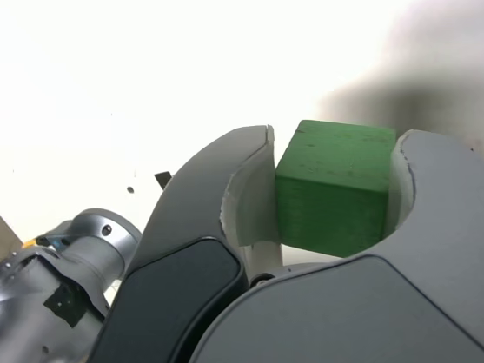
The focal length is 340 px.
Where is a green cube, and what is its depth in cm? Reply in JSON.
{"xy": [333, 171], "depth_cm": 11.5}
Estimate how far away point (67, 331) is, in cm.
32.4
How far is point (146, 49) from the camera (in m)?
0.28
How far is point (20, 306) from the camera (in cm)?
30.4
